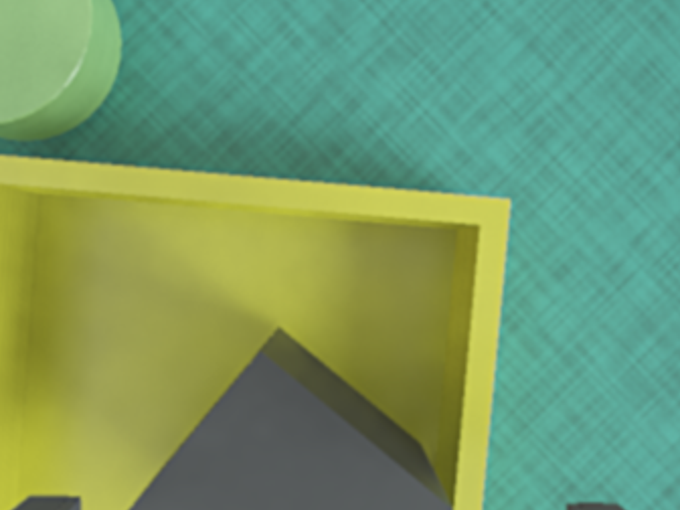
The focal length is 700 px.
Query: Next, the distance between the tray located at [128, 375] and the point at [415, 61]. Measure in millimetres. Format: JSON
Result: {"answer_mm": 133}
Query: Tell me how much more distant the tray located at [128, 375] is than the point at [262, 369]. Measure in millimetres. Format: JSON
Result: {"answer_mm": 57}
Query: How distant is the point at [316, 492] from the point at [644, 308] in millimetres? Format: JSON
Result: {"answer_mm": 125}
